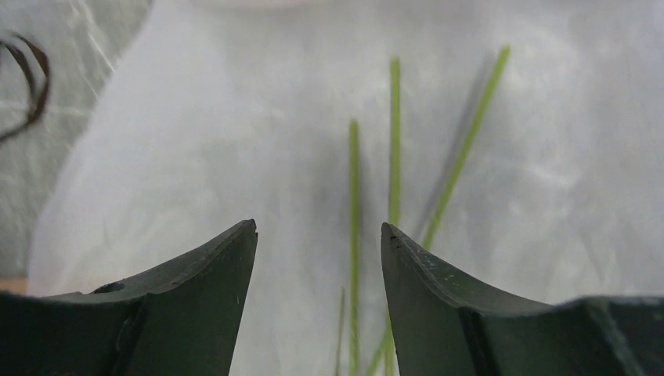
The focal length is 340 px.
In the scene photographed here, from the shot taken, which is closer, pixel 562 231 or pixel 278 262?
pixel 562 231

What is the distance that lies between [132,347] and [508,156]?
0.692ft

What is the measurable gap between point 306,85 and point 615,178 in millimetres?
202

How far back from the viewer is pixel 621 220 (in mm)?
186

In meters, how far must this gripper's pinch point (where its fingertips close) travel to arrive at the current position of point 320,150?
0.104

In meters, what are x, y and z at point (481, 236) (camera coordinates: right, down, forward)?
(0.092, 0.028, 0.206)

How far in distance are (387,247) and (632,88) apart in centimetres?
17.8

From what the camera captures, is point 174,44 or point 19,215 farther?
point 19,215

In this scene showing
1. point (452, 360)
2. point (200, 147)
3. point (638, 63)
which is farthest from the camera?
point (200, 147)

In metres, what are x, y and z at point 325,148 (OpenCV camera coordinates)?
(-0.004, -0.030, 0.242)

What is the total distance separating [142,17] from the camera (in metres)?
0.309

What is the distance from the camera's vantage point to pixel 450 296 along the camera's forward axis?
7.2 cm

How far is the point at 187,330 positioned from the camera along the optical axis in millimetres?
80

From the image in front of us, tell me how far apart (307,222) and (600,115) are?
7.51 inches

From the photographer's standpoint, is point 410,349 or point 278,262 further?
point 278,262

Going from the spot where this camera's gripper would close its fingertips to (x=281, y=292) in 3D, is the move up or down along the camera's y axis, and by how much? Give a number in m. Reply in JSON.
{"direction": "down", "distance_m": 0.056}

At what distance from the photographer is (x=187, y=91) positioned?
0.931ft

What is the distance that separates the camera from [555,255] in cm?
19.4

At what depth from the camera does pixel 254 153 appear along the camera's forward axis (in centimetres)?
25.8

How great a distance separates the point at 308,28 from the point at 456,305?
0.796 feet

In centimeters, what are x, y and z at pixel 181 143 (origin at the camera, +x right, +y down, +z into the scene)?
(-12.5, -3.9, 28.1)

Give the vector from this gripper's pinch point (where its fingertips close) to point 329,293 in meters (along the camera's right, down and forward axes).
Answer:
(0.005, 0.053, 0.082)

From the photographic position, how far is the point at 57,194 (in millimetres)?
321

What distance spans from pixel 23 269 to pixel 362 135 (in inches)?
13.92

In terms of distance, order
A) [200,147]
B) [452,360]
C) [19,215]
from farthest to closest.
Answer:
[19,215]
[200,147]
[452,360]

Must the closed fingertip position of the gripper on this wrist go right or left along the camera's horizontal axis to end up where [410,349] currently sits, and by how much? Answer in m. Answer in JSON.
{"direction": "right", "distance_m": 0.028}

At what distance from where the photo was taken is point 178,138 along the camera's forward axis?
0.282 metres
